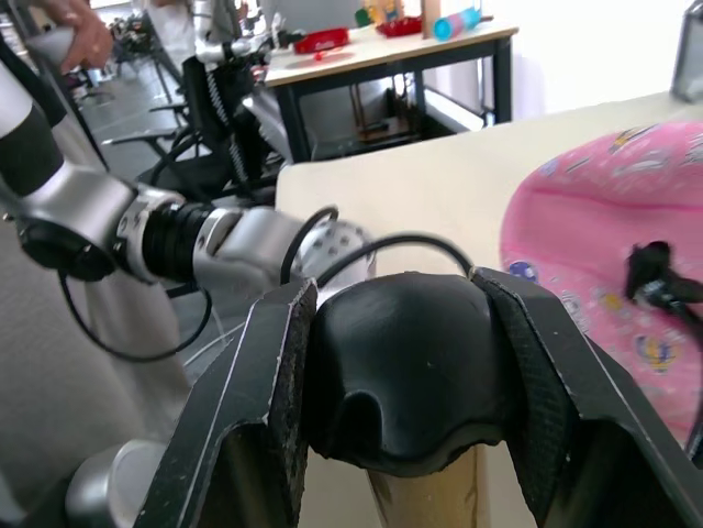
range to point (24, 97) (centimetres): 29.4
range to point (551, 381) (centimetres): 6.2
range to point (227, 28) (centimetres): 155.2
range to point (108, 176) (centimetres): 32.8
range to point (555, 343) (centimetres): 6.5
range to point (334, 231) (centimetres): 29.0
